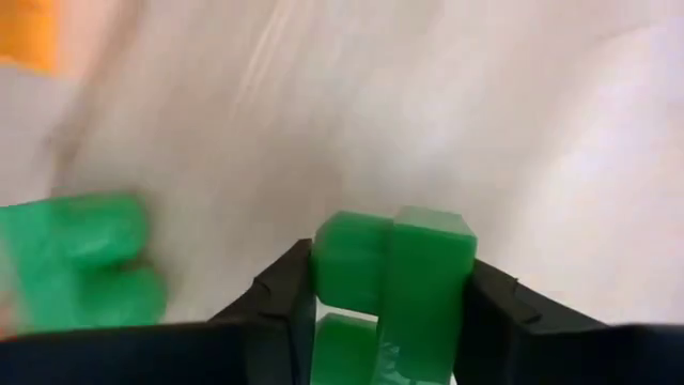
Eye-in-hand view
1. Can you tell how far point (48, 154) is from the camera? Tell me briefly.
Roughly 143 mm from the viewpoint.
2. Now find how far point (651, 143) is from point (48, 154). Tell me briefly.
~269 mm
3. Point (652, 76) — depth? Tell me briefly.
Somewhere near 157 mm.
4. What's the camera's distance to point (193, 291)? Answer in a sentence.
It's roughly 154 mm from the lens.
